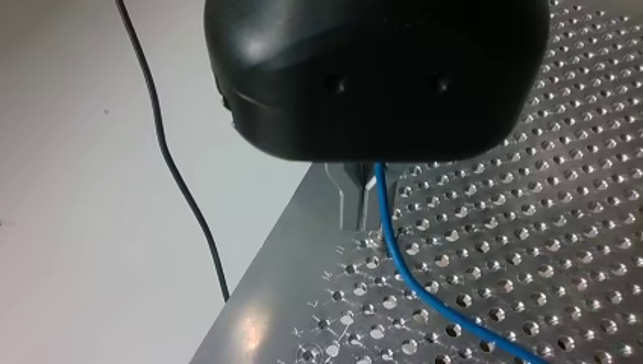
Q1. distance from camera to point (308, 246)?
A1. about 307 millimeters

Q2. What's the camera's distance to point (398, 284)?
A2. about 289 millimeters

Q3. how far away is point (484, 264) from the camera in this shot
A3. about 293 millimeters

